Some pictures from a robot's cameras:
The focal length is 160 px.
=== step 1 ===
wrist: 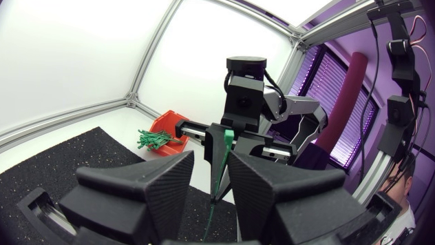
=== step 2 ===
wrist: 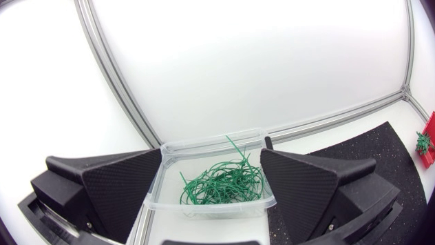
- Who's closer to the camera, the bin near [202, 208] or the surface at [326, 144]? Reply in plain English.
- Looks like the bin near [202, 208].
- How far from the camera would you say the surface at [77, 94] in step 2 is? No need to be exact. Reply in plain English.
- Around 27 centimeters.
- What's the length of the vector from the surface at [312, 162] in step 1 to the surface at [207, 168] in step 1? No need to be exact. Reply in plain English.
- It comes to 81 centimeters.
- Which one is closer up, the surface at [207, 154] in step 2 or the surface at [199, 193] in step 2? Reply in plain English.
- That would be the surface at [199, 193] in step 2.
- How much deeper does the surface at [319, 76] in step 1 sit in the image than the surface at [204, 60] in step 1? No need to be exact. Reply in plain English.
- Around 147 centimeters, I think.
